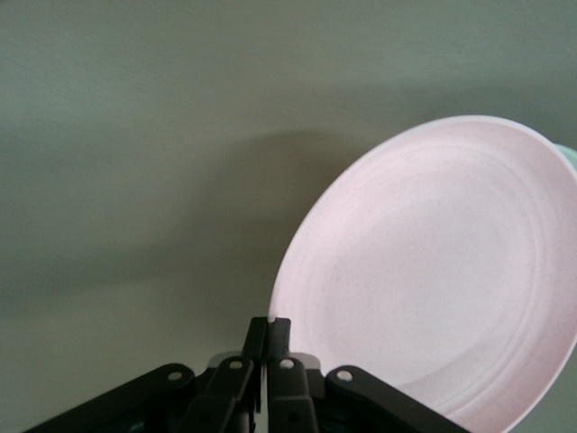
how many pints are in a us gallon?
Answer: 8 pints
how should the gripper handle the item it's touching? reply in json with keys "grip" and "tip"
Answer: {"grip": "pinch it firmly by the rim", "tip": "move slowly so it doesn't tilt or slip"}
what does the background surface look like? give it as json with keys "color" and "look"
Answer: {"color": "grayish green", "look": "plain and mostly smooth, with soft shadows"}
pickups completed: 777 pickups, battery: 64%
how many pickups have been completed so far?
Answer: 777 pickups have been completed so far.
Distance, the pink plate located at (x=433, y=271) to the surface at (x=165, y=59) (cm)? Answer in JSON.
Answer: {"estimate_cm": 22.4}
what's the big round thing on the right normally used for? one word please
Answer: eating
